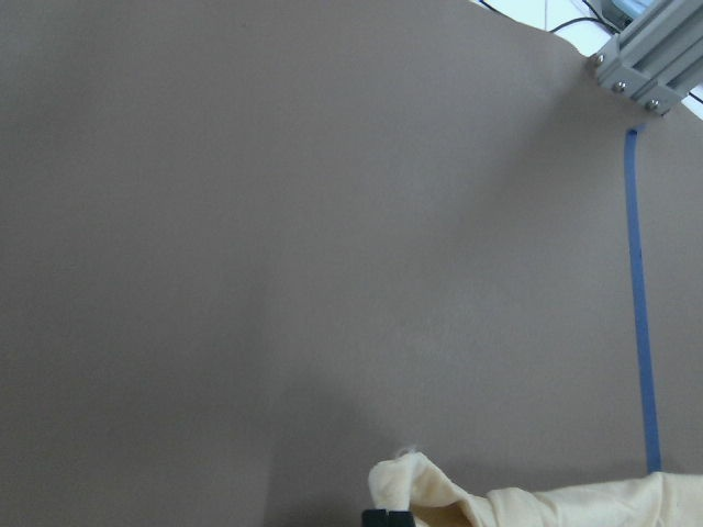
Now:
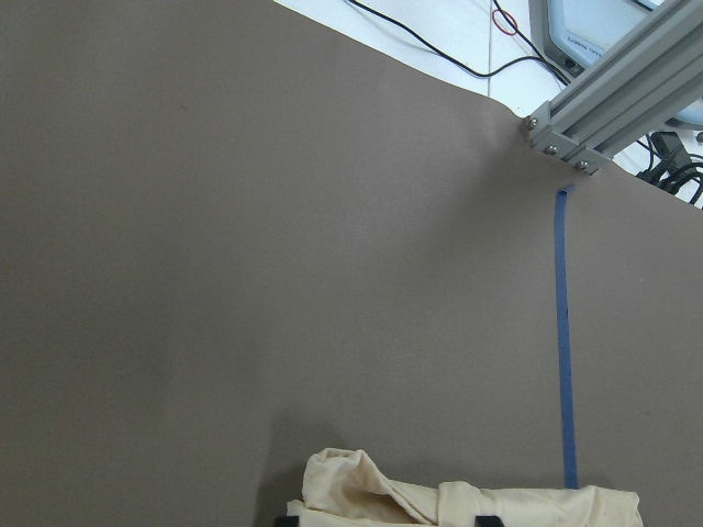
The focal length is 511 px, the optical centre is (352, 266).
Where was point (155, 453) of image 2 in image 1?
[174, 429]
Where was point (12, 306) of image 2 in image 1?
[23, 266]
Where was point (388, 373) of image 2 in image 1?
[432, 351]
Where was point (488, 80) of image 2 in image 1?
hidden
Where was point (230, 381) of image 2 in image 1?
[257, 353]
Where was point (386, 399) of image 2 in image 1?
[431, 379]
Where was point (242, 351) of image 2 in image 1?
[271, 322]
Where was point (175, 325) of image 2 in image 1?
[198, 291]
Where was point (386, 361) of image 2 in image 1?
[430, 338]
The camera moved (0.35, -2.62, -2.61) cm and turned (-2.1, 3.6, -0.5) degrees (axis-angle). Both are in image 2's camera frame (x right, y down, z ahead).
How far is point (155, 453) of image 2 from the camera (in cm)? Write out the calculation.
Same point in image 1: (174, 429)
Lens distortion: small
With the camera's turn undone = (174, 429) rotated by (2.1, -3.6, 0.5) degrees = (138, 411)
Parallax in y = 411 - 453 = -42 px
Pixels from centre = 411 - 266 = 145 px
Depth = (focal length × move down - pixels from centre × move ahead) / parallax = (511 × (-2.62) - 145 × (-2.61)) / (-42) = (-1338.82 - (-378.45)) / (-42) = -960.37 / (-42) = 22.9 cm
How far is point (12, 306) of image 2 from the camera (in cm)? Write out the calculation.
Same point in image 1: (23, 266)
Lens distortion: small
With the camera's turn undone = (23, 266) rotated by (2.1, -3.6, 0.5) degrees = (-25, 244)
Parallax in y = 244 - 306 = -62 px
Pixels from centre = 244 - 266 = -22 px
Depth = (focal length × move down - pixels from centre × move ahead) / parallax = (511 × (-2.62) - (-22) × (-2.61)) / (-62) = (-1338.82 - 57.42) / (-62) = -1396.24 / (-62) = 22.5 cm
